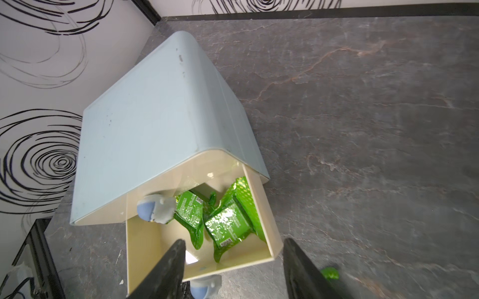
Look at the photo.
TCP advance needed to reach the green packet located at column 228, row 225 (mm):
63
